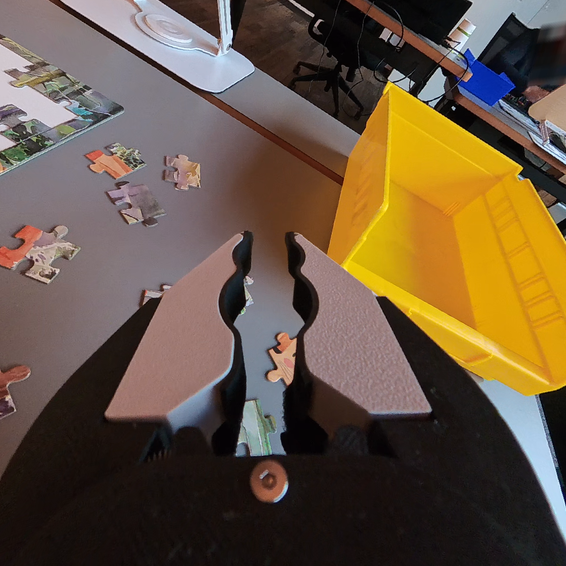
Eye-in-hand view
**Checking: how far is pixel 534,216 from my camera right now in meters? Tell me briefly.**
Close to 0.348m.

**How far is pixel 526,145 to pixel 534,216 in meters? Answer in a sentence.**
It's about 1.330m.

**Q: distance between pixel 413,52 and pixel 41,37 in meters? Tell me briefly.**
Just about 1.424m.

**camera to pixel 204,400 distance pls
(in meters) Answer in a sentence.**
It's about 0.069m away.

